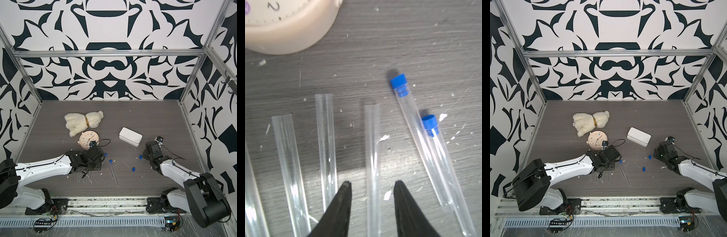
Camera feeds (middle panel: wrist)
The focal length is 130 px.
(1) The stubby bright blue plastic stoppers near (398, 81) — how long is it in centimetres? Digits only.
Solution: 2
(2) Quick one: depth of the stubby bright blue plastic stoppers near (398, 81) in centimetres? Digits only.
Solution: 14
